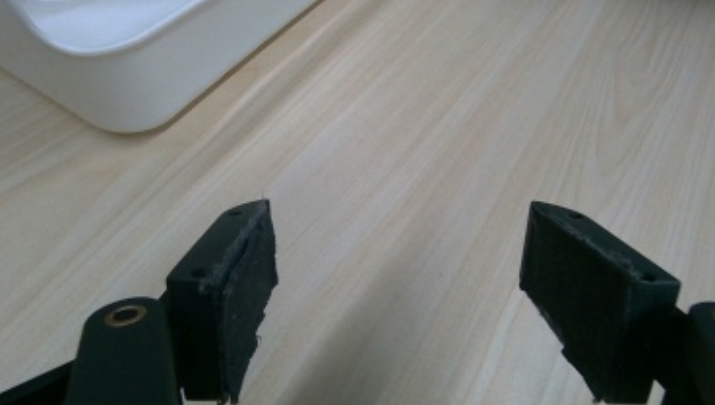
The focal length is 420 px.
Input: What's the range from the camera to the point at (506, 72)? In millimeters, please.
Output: 232mm, roughly.
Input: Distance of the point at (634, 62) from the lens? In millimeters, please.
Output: It's 252mm away.
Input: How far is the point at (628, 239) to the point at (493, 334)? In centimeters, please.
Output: Just about 8.2cm.
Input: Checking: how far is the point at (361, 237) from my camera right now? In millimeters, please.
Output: I'd estimate 169mm.
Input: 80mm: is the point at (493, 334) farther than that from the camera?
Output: Yes.
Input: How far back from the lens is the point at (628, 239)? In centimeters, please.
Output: Looks like 18.4cm.
